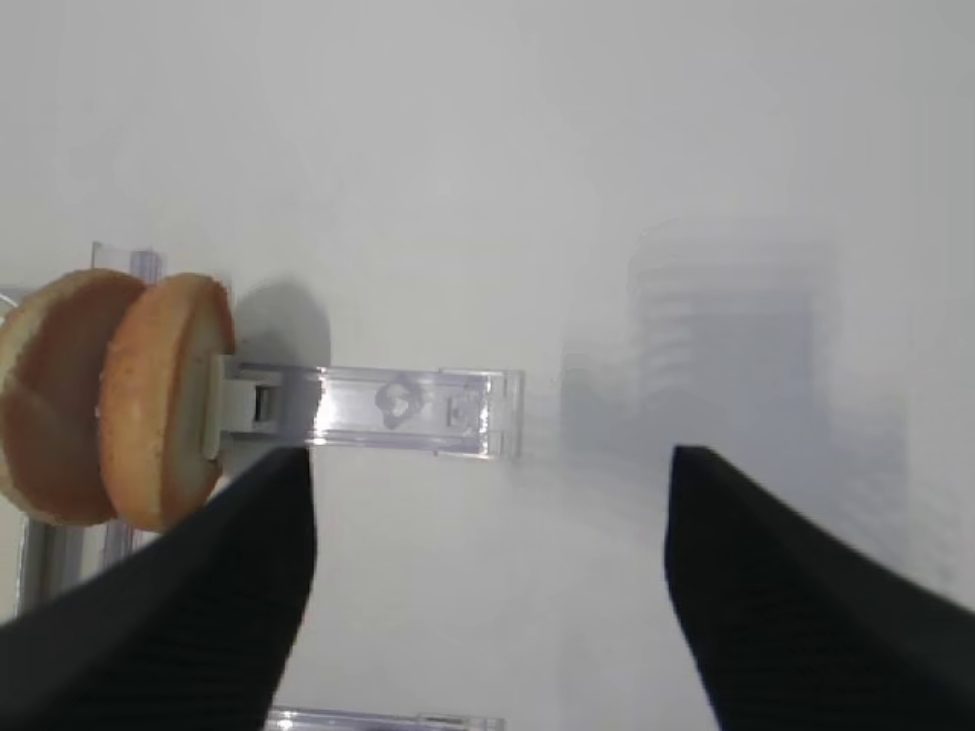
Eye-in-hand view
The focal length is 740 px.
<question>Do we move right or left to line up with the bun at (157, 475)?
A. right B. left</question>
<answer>B</answer>
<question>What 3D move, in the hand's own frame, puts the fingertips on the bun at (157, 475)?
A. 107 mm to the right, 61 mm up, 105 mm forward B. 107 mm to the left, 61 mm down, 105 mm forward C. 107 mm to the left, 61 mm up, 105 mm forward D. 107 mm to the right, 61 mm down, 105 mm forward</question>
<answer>B</answer>
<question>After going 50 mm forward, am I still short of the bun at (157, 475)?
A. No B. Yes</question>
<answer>B</answer>
